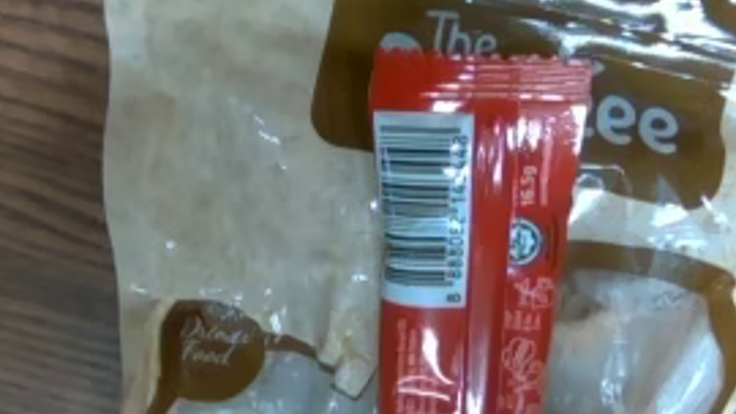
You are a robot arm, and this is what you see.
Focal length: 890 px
- What's the depth of the spot at pixel (x=238, y=175) in this frame? (Unit: inches)
- I'd estimate 6 inches.
- What's the depth of the spot at pixel (x=647, y=99) in this frame? (Unit: inches)
- I'd estimate 6 inches.
- What's the depth of the spot at pixel (x=595, y=12) in this frame? (Unit: inches)
- I'd estimate 6 inches.
- What's the depth of the spot at pixel (x=587, y=34) in this frame? (Unit: inches)
- I'd estimate 6 inches.
- What's the depth of the spot at pixel (x=407, y=20) in this frame? (Unit: inches)
- I'd estimate 6 inches.
- What's the depth of the spot at pixel (x=530, y=360) in this frame? (Unit: inches)
- I'd estimate 6 inches.
- How far from the camera would you say the spot at pixel (x=522, y=121) is? (Unit: inches)
- Somewhere near 6 inches.
